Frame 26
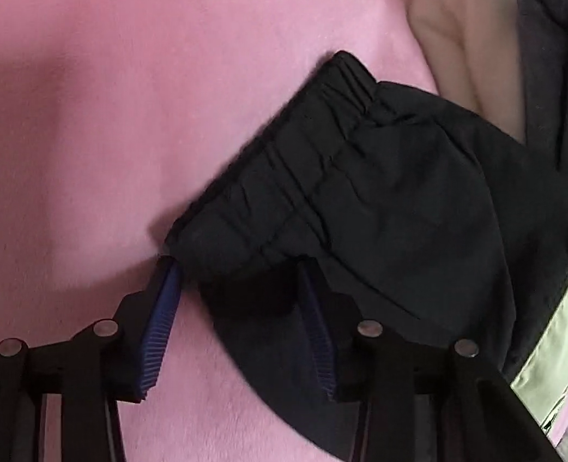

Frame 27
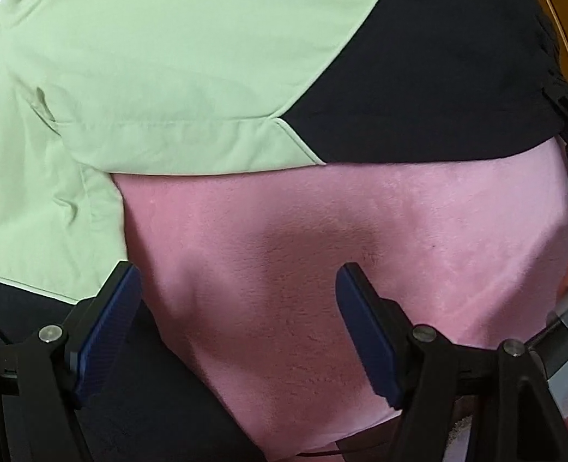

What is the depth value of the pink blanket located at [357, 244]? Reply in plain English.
I'd say 19.5 centimeters.
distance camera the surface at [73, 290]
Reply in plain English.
Roughly 18.1 centimeters from the viewpoint.
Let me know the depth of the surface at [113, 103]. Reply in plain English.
That's 17.1 centimeters.
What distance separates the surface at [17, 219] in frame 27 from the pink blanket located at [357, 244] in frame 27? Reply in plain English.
I get 22.5 centimeters.
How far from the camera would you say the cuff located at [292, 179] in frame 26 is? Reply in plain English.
The camera is 12.4 centimeters from the cuff located at [292, 179] in frame 26.
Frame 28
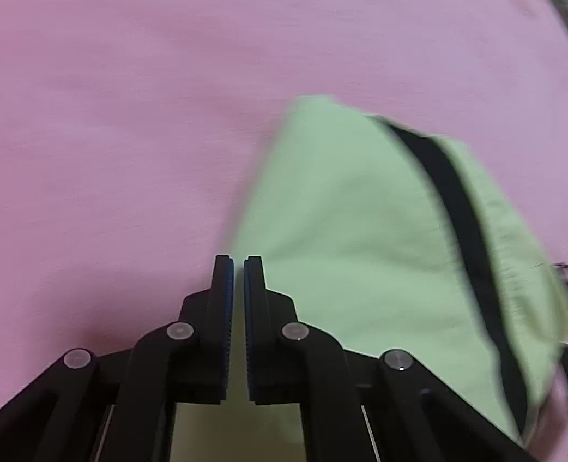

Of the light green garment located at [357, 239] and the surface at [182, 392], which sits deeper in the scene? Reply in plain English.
The light green garment located at [357, 239] lies farther out.
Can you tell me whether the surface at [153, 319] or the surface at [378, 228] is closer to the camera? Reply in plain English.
The surface at [153, 319] is nearer.
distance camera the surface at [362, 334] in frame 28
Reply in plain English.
The depth is 13.2 centimeters.
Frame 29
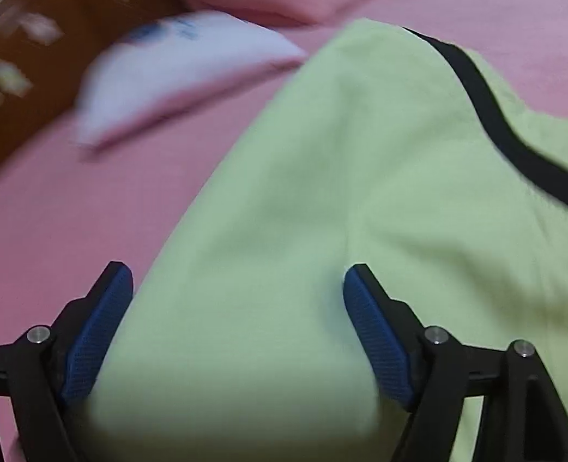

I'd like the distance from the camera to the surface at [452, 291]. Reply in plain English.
It's 16.2 centimeters away.
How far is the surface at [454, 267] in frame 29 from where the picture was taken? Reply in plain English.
It's about 16.7 centimeters away.
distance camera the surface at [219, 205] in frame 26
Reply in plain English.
11.3 centimeters from the camera.
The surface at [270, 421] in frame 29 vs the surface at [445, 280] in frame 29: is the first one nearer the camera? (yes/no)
Yes.
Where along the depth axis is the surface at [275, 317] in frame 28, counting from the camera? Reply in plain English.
8.9 centimeters.
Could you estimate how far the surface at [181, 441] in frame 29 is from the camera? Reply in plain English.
That's 8.3 centimeters.
